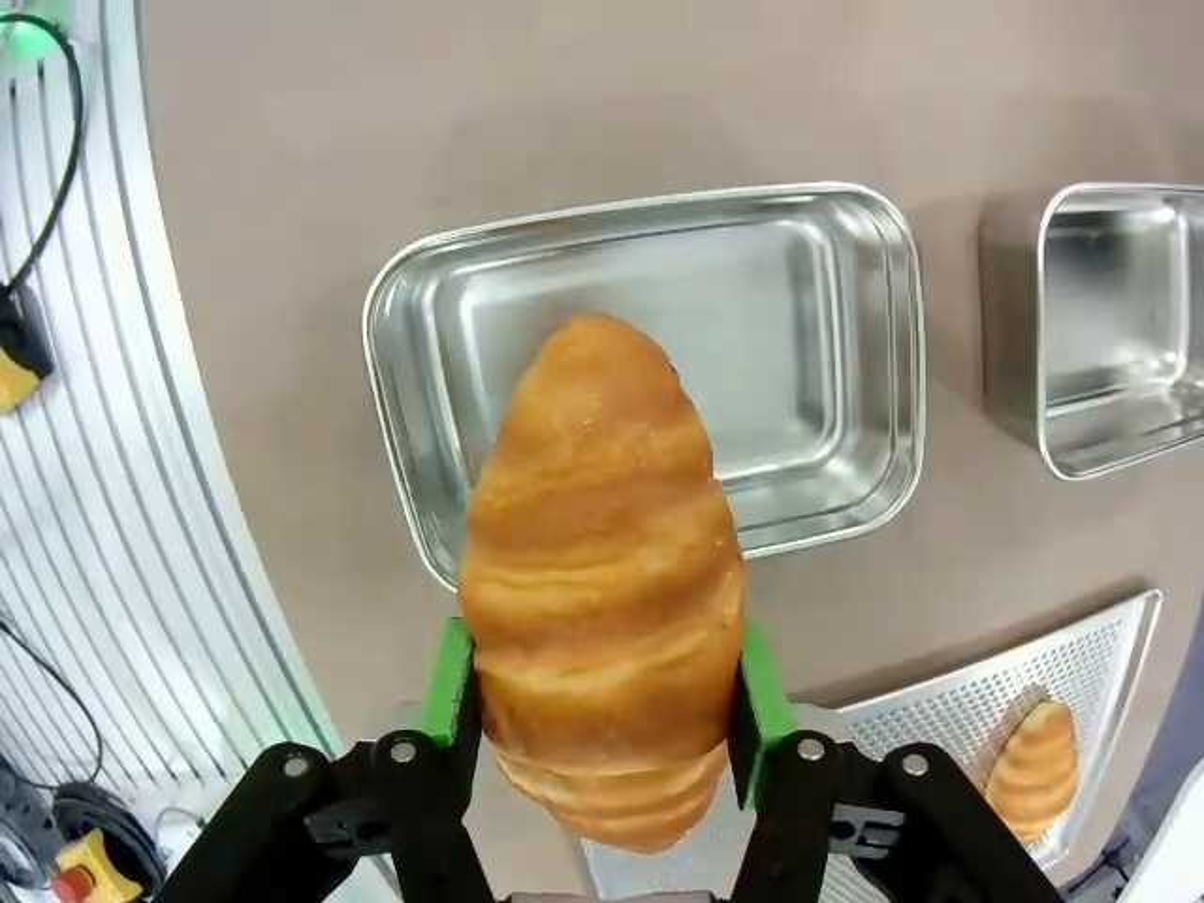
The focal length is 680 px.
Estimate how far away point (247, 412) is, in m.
0.26
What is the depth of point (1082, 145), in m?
0.25
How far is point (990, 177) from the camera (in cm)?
25.4
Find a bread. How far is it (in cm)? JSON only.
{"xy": [602, 546], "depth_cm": 11.2}
